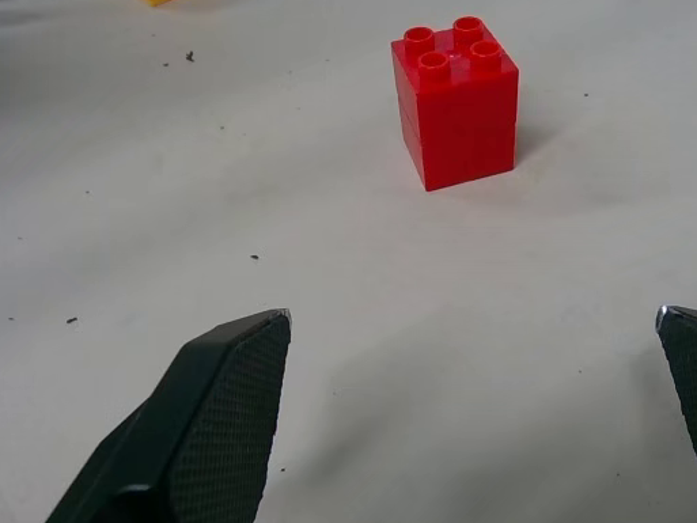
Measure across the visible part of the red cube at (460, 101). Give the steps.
True span ≈ 4.7 cm
Endpoints: (445, 29), (477, 179)
Span in pixels = √((477 − 445)² + (179 − 29)²) = 153 px
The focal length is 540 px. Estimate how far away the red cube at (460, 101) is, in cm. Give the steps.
Distance = focal length × true span ÷ span in pixels = 540 × 4.7 ÷ 153 = 16.6 cm
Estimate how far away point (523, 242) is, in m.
0.150
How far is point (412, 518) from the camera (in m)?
0.104
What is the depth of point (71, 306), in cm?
15.0
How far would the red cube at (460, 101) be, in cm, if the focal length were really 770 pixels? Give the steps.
Distance = focal length × true span ÷ span in pixels = 770 × 4.7 ÷ 153 = 23.7 cm
